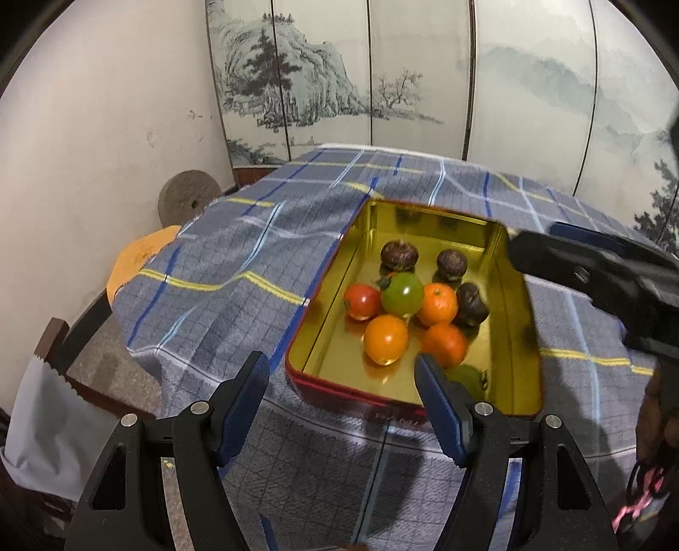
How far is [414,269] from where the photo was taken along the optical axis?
0.283m

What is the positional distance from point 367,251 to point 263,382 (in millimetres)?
232

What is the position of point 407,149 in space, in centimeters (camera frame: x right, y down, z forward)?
(29.5, -60.5, 101.1)

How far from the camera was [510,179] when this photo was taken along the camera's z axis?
0.471m

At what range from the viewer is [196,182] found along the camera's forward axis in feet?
4.318

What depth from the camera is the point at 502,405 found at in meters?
0.163

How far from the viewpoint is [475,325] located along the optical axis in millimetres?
224

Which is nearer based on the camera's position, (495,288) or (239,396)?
(239,396)

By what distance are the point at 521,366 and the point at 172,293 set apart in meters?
0.371

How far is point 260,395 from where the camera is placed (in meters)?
0.098

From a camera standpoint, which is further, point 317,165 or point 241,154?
point 241,154

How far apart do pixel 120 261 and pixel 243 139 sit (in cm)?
115.4

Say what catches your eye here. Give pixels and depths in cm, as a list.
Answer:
- red tomato (362, 301): 21.7 cm
- painted folding screen (403, 76): 79.3 cm
- stone disc (187, 195): 128.9 cm
- grey-blue plaid tablecloth (238, 254): 31.6 cm
- green tomato (402, 293): 19.6 cm

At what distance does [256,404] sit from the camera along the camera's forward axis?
0.093 metres

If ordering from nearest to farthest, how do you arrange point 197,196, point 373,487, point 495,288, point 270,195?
point 373,487 < point 495,288 < point 270,195 < point 197,196

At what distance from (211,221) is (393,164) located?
406 mm

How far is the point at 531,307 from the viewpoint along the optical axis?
170 mm

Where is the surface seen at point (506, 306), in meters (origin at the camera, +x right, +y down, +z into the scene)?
(0.171, 0.020, 0.229)
